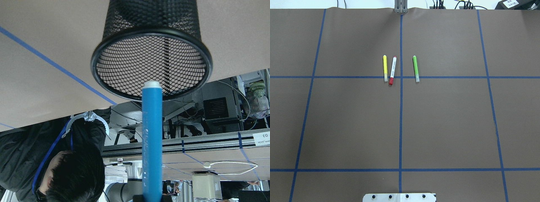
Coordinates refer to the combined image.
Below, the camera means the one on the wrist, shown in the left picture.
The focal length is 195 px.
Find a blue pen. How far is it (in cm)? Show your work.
Pixel: (152, 143)
Edges: (142, 141), (162, 141)
Size in pixels = 162 - 142 = 20 px
Physical size ≈ 1.4 cm
Depth = focal length * physical size / size in pixels = 195 * 1.4 / 20 = 13.7 cm
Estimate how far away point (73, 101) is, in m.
0.42
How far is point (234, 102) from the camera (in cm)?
130.3
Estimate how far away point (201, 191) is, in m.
1.38
